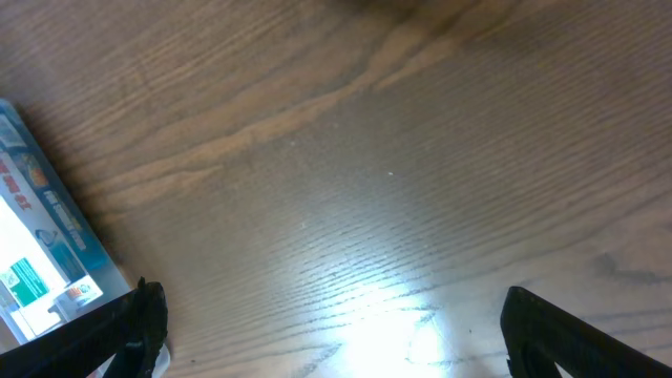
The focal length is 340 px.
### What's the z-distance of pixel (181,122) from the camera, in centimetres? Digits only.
28.3

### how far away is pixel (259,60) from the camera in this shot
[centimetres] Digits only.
26.4

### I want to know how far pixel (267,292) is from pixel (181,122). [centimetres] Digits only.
16.3

